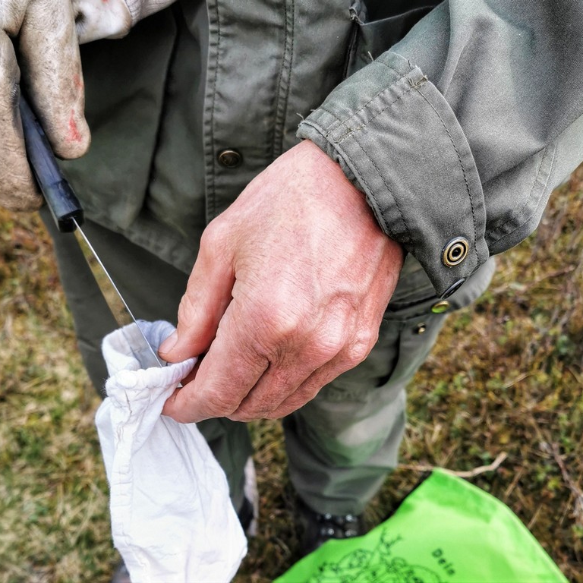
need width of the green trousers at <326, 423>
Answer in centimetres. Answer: The green trousers at <326, 423>: about 46.0 cm.
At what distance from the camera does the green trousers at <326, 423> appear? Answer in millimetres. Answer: It's 1125 mm away.
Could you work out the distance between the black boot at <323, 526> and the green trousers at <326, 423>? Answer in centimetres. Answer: About 24.3 cm, straight-line.
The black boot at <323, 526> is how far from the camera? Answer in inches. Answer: 50.8 in.
